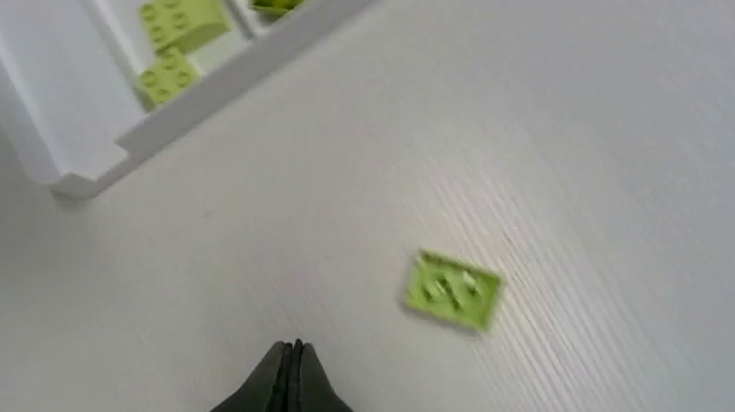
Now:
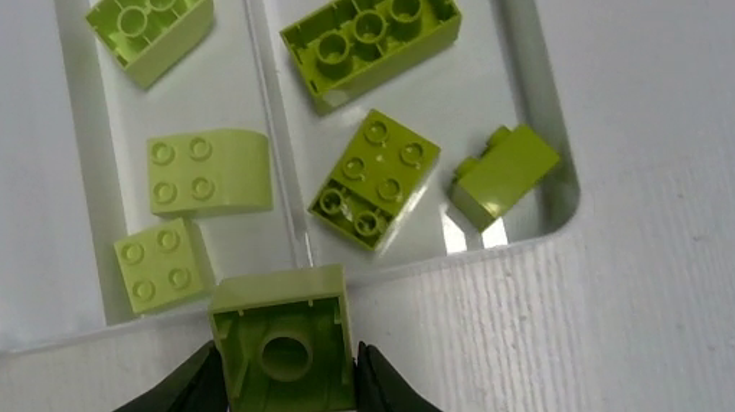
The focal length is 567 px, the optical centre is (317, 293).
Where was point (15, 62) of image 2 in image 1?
[30, 13]
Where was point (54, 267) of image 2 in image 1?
[98, 128]
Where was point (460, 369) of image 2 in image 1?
[385, 75]
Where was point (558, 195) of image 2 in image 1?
out of view
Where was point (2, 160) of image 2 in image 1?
[41, 76]
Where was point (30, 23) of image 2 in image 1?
out of view
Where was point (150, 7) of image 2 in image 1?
out of view
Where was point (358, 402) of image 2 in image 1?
on the gripper
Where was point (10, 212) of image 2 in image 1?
[58, 106]
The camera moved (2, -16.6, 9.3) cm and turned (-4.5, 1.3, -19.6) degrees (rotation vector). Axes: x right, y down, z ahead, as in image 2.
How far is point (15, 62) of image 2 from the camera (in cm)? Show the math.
Match in image 1: (30, 13)
Lens distortion: small
With the camera's turn undone = (30, 13) rotated by (4.5, -1.3, 19.6) degrees = (125, -136)
Parallax in y = -136 - 62 = -198 px
Pixels from centre = -136 - 293 = -429 px
Depth = (focal length * move down - pixels from centre * move ahead) / parallax = (567 * (-16.6) - (-429) * 9.3) / (-198) = (-9412.2 - (-3989.7)) / (-198) = -5422.5 / (-198) = 27.4 cm
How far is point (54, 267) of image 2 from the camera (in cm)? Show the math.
Match in image 1: (98, 128)
Lens distortion: small
With the camera's turn undone = (98, 128) rotated by (4.5, -1.3, 19.6) degrees = (155, 8)
Parallax in y = 8 - 267 = -259 px
Pixels from centre = 8 - 293 = -285 px
Depth = (focal length * move down - pixels from centre * move ahead) / parallax = (567 * (-16.6) - (-285) * 9.3) / (-259) = (-9412.2 - (-2650.5)) / (-259) = -6761.7 / (-259) = 26.1 cm
